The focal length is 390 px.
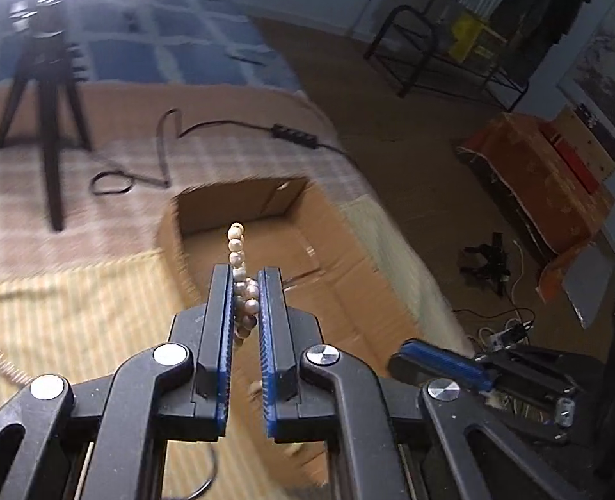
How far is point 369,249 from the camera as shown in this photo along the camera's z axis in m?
0.480

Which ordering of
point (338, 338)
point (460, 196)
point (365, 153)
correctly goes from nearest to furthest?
point (338, 338) → point (365, 153) → point (460, 196)

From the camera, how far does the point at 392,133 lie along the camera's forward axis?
1.489 m

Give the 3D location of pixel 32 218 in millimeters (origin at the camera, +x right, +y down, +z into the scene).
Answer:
(-245, -19, 294)

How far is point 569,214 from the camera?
52.38 inches

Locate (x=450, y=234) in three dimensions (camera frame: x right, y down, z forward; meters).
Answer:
(0.480, -0.035, 1.262)

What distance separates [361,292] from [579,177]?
1.730m

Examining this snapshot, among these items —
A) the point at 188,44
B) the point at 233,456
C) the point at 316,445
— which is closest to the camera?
the point at 233,456

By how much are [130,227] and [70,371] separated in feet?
0.497

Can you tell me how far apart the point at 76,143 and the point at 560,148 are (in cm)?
194.8

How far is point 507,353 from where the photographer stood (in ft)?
0.715

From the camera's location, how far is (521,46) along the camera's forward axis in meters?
1.997

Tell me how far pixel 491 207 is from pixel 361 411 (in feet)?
5.554

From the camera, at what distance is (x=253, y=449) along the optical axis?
0.288 meters

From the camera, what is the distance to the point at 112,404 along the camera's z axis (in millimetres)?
65

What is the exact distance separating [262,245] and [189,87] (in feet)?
0.895

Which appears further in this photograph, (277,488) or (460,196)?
(460,196)

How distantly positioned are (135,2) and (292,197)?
1.872 feet

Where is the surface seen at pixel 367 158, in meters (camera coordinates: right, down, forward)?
(0.203, -0.300, 1.287)

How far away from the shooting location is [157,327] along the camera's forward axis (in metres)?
0.305

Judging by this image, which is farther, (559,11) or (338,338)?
(559,11)

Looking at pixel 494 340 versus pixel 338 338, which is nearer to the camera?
pixel 338 338

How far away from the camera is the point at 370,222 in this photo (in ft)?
1.661
